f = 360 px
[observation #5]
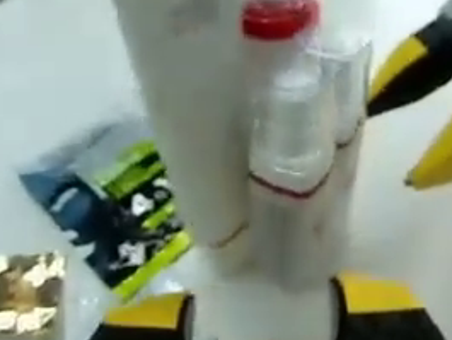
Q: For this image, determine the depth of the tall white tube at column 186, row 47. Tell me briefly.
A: Roughly 108 mm from the viewpoint.
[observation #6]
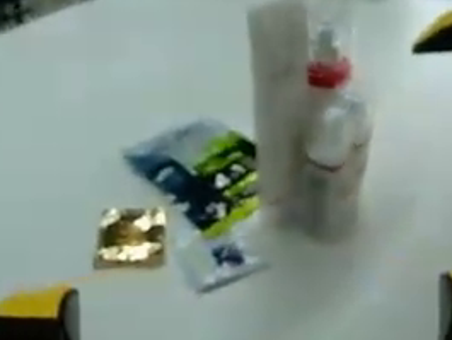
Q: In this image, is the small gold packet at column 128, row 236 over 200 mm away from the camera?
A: Yes.
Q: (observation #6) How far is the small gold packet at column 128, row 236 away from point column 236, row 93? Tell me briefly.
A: My estimate is 261 mm.
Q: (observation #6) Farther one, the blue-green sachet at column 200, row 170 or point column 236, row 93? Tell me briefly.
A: Point column 236, row 93 is further away.
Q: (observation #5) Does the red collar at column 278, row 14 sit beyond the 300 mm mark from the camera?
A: No.
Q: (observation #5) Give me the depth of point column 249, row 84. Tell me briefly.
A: 144 mm.
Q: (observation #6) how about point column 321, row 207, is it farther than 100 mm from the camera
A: Yes.
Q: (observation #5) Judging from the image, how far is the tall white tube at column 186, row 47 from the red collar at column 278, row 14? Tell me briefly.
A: 47 mm
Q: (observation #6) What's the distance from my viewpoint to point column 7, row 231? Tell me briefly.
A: Close to 323 mm.
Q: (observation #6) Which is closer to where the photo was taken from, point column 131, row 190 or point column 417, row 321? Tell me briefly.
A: Point column 417, row 321, I think.
